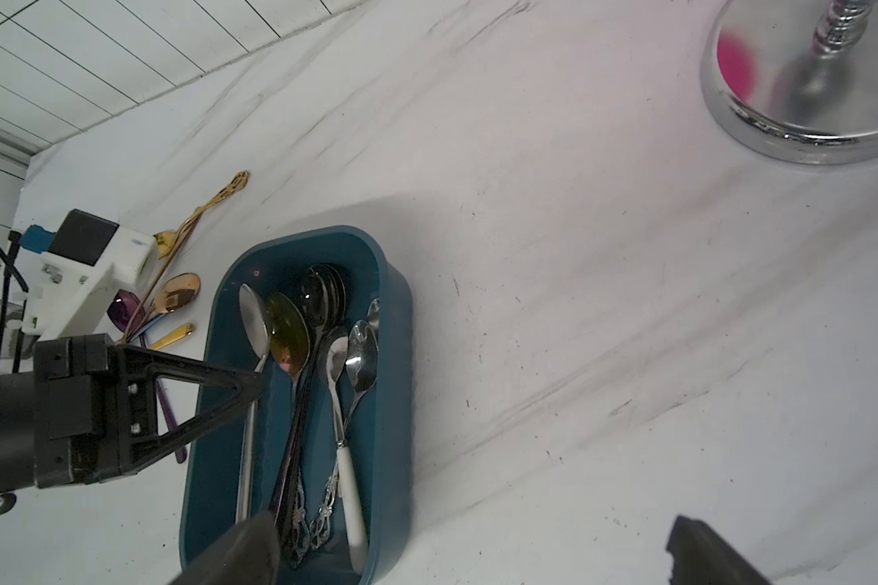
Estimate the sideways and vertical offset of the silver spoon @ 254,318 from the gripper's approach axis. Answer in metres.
0.18 m left and 0.10 m down
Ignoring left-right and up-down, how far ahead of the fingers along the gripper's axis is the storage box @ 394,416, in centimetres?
17 cm
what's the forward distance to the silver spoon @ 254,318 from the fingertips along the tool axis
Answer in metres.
0.26 m
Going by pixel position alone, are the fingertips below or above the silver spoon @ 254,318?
below
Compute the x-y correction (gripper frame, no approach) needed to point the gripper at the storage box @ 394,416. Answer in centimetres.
5 cm left and 12 cm down
